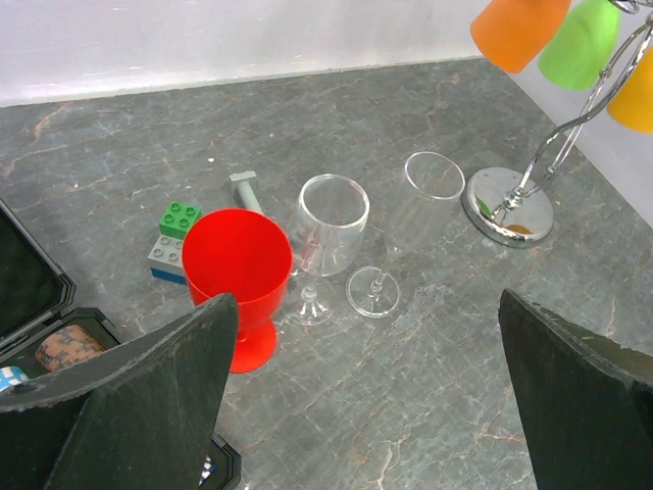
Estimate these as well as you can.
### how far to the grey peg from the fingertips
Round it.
Close to 44 cm.

